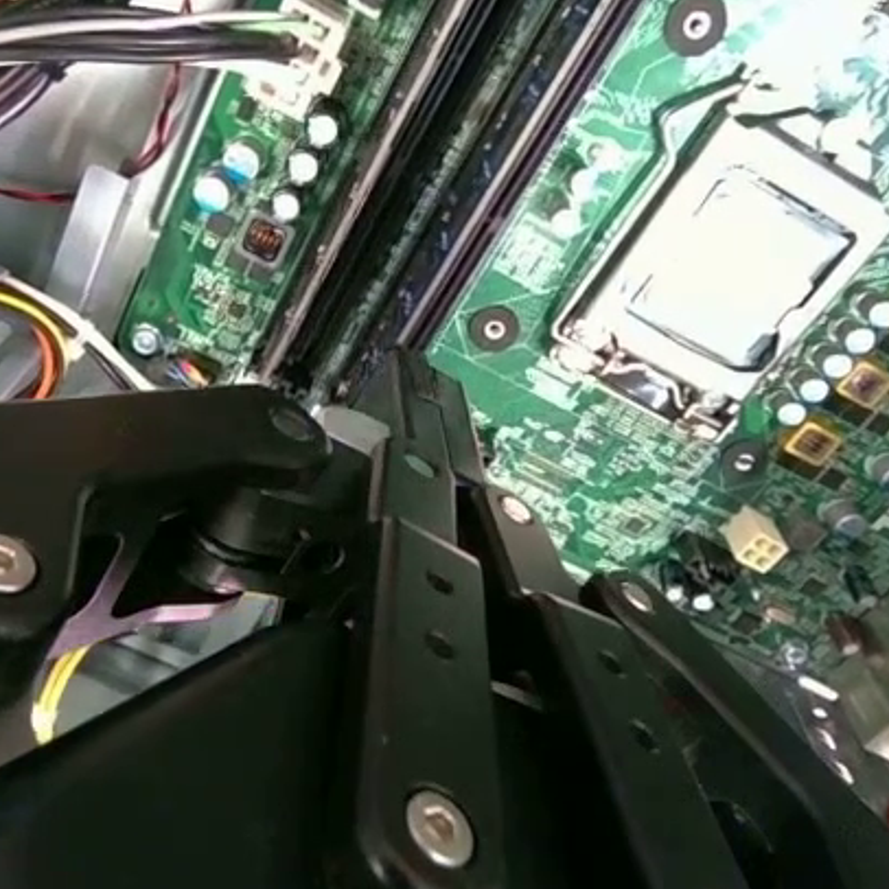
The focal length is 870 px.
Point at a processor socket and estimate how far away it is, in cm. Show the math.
Location: (749, 233)
Endpoints: (646, 372), (796, 141)
Apparent size = √((796 - 646)² + (372 - 141)²) = 275 px
True size ≈ 5.8 cm
Depth = focal length · true size / apparent size = 870 · 5.8 / 275 = 18.3 cm
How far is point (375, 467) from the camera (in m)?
0.119
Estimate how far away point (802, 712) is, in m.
0.258
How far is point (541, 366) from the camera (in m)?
0.213
